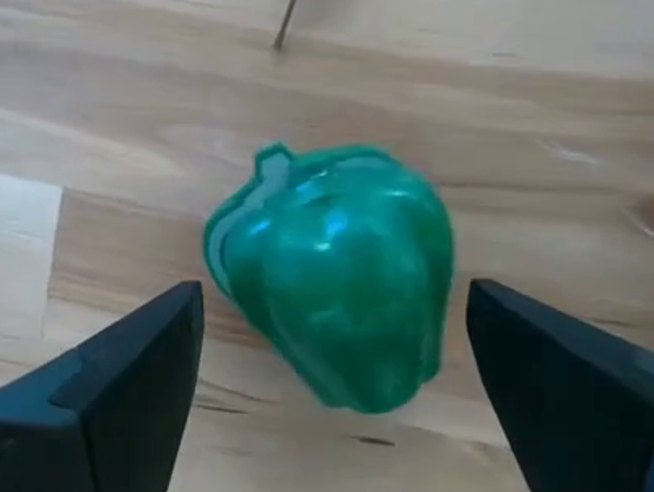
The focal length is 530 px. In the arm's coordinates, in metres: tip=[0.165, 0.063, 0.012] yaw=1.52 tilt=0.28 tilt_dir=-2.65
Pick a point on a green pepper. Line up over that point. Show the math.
Green pepper: pixel (334, 271)
Where the gripper would land: (340, 304)
Offset right in the image ≈ 0.000 m
Offset up in the image ≈ 0.010 m
Image right, in the arm's axes = (cos(yaw), sin(yaw)) = (cos(1.52), sin(1.52)) = (0.051, 0.999)
Image up, in the arm's axes = (-sin(yaw), cos(yaw)) = (-0.999, 0.051)
Move = offset right * image right + offset up * image up = 0.000 * (0.051, 0.999) + 0.010 * (-0.999, 0.051) = (-0.010, 0.001) m
Target = tip + move = (0.165, 0.063) + (-0.010, 0.001) = (0.155, 0.064) m
Distance to move = sqrt((-0.010)^2 + 0.001^2) = 0.010 m
Lined up before the move (within 0.02 m)? 0.010 < 0.02, so yes
